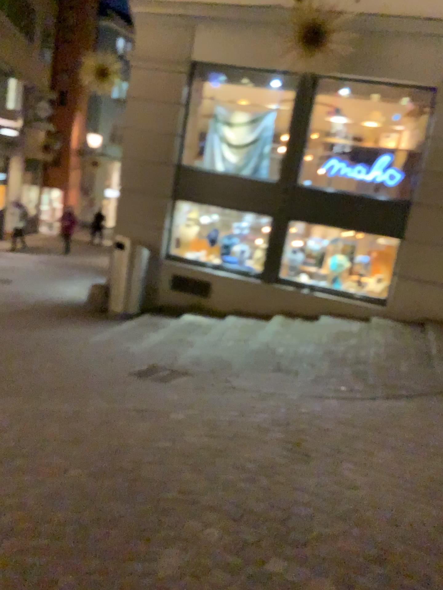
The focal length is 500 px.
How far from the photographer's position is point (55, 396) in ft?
12.1

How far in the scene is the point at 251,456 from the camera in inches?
116

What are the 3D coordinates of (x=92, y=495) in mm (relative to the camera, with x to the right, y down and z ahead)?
(-615, 992, 2393)

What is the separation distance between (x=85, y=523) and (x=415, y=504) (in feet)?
5.30

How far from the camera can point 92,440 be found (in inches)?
118

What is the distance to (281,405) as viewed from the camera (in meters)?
3.87

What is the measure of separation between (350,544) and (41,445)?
1765 mm

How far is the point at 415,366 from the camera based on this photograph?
16.4ft

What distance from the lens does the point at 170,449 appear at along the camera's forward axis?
296 centimetres

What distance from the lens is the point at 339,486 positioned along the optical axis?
2648 millimetres

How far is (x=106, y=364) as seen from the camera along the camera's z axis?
464 centimetres

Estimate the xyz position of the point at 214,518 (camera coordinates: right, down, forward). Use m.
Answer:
(-0.03, 1.06, 2.29)

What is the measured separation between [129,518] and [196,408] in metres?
1.50

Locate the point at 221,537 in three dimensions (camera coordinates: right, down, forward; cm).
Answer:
(0, 108, 216)

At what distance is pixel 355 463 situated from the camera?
2.94 meters

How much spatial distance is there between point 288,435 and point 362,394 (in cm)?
117
